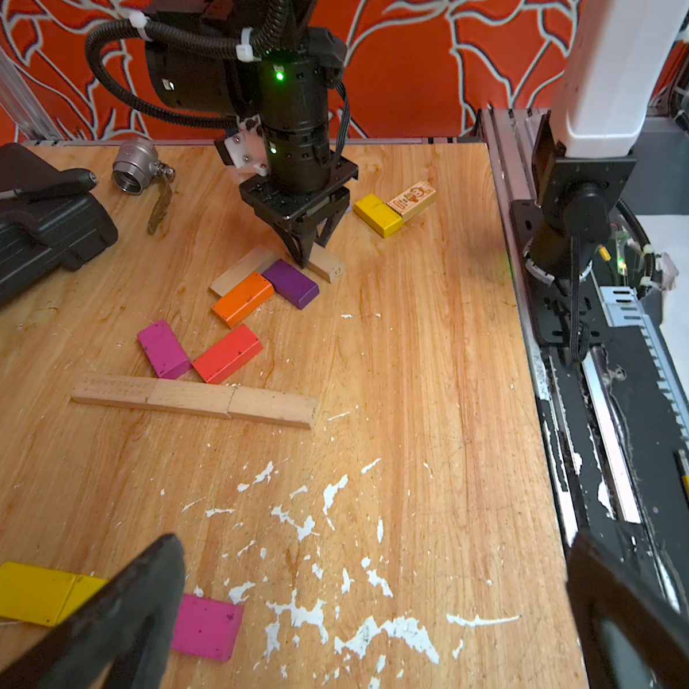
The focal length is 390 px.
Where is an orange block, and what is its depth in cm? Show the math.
Pixel: (251, 293)
Endpoints: (221, 318), (266, 280)
Span in the image = √((266 − 221)² + (318 − 280)²) = 59 px
True span ≈ 6.0 cm
Distance from the camera = focal length × true span / span in the image = 390 × 6.0 / 59 = 39.7 cm
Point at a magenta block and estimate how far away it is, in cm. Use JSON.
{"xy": [209, 620], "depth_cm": 26.3}
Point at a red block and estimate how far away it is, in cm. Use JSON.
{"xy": [240, 345], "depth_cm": 37.8}
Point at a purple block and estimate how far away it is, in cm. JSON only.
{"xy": [294, 285], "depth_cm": 41.7}
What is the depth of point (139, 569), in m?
0.080
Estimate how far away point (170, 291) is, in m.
0.437
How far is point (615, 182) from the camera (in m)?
0.324
